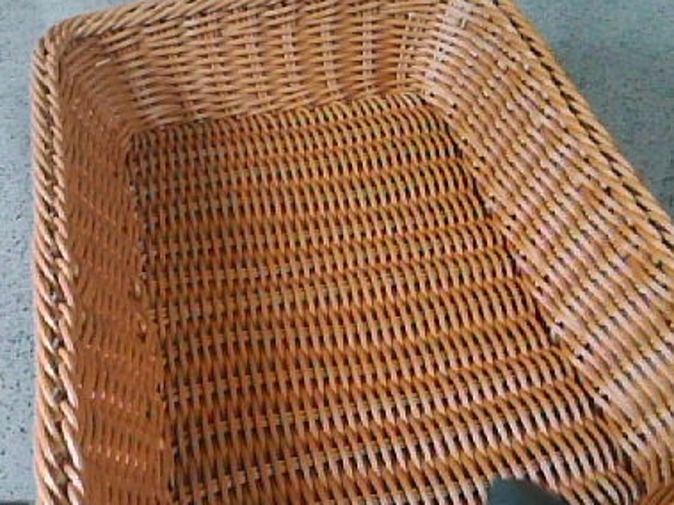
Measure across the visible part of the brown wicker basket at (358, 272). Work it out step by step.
True span ≈ 24.0 cm
Edge pixels: (38, 353), (673, 227)
Apparent span = √((673 − 38)² + (353 − 227)²) = 647 px
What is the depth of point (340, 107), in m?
0.478
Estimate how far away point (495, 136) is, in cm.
42.8
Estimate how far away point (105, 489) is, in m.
0.280
